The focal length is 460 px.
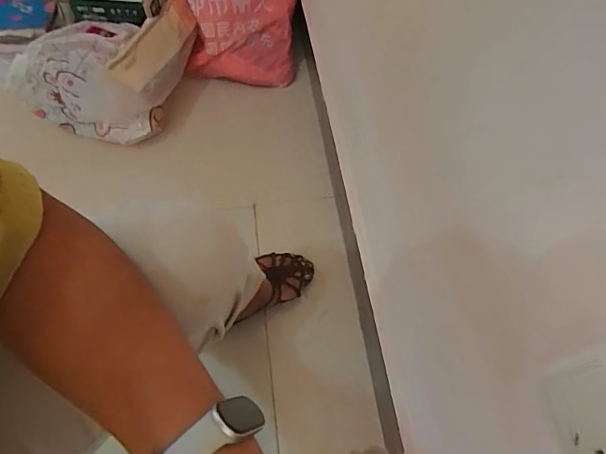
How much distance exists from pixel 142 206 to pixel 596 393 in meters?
0.824

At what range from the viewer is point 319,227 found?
2.735 ft

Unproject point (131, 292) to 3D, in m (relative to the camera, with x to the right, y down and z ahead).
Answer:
(-0.095, 0.036, 0.259)

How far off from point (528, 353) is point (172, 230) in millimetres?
714

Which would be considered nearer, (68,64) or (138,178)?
(68,64)

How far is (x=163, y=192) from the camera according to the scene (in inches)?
35.02

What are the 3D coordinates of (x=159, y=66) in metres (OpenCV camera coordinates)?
(-0.268, -0.301, 0.870)

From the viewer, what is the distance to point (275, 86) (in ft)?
3.367

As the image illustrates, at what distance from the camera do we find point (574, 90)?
61.2 centimetres

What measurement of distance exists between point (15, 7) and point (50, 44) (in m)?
0.359

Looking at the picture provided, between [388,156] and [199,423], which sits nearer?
[199,423]

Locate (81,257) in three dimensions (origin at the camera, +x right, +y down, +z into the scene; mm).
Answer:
(-122, 16, 258)

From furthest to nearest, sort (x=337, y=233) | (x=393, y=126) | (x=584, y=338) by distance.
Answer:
(x=337, y=233) → (x=393, y=126) → (x=584, y=338)

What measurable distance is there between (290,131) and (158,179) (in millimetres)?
287

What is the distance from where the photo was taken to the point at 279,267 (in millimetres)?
752

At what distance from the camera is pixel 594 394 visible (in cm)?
20.6

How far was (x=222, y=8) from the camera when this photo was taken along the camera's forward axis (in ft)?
2.992

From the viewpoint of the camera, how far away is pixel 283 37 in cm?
100.4

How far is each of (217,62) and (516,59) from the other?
0.589m

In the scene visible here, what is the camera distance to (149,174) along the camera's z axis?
0.900 metres

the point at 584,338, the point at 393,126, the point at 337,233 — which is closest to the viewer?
the point at 584,338

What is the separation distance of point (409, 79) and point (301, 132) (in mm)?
309
